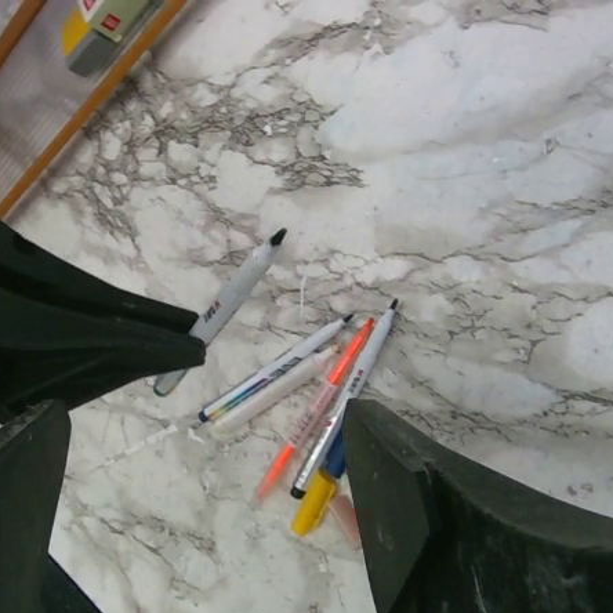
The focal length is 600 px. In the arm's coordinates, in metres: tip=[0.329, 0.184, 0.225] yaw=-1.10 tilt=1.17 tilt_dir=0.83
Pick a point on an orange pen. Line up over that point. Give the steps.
Orange pen: pixel (309, 421)
Spot straight below the gripper: (479, 420)
Offset right in the picture ≈ -0.099 m
Offset up in the picture ≈ 0.001 m
Picture right, in the arm's axes = (cos(yaw), sin(yaw)) = (cos(-1.10), sin(-1.10)) = (0.454, -0.891)
Picture up, in the arm's axes = (-sin(yaw), cos(yaw)) = (0.891, 0.454)
Move = offset right × picture right + offset up × picture up = -0.099 × (0.454, -0.891) + 0.001 × (0.891, 0.454) = (-0.044, 0.089) m
Target = tip + move = (0.329, 0.184) + (-0.044, 0.089) = (0.285, 0.273) m
Distance to move = √((-0.044)² + 0.089²) = 0.099 m
Lined up before moving (within 0.02 m)? 0.099 ≥ 0.02, so no
